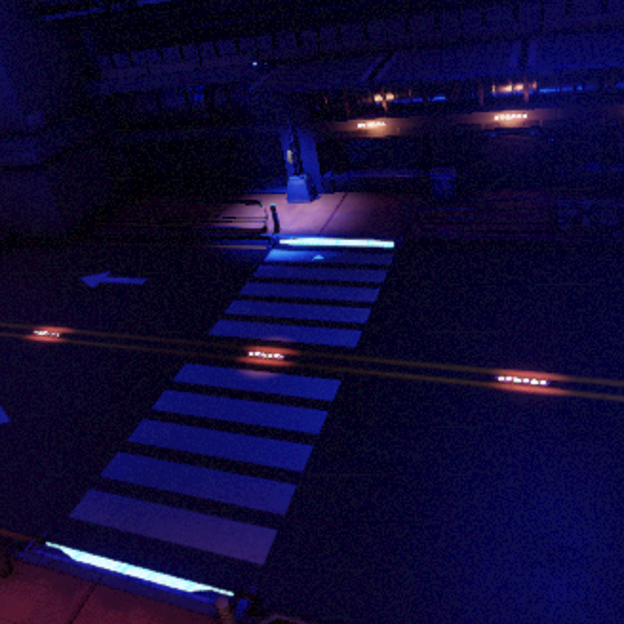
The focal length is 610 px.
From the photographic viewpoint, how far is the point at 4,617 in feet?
38.4

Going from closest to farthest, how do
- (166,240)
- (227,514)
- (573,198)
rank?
(227,514)
(573,198)
(166,240)

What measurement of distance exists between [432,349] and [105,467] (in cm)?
839

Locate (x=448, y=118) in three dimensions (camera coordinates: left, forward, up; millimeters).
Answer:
(-4940, 21449, 7086)

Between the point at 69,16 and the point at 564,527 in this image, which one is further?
the point at 69,16

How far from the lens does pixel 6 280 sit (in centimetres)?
2351

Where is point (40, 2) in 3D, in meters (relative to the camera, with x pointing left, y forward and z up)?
(10.90, 22.50, 12.39)

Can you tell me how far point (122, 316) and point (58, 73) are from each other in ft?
40.1

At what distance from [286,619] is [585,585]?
484 centimetres

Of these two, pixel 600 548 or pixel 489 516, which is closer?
pixel 600 548

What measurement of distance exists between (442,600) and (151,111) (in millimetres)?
22053

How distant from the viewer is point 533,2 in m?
18.4

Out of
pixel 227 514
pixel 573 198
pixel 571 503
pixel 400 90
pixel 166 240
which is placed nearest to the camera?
pixel 571 503

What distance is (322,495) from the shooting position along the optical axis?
12958mm

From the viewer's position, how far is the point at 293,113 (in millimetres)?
23249

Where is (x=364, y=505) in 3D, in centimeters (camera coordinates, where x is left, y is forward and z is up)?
(-100, 1262, -363)

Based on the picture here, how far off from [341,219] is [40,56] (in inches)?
559

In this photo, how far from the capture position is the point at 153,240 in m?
24.4

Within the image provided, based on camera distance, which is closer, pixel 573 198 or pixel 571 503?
pixel 571 503

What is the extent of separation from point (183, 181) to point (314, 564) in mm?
19888

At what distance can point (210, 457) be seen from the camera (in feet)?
46.8

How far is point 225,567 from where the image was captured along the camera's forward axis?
473 inches

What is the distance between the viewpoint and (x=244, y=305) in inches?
758
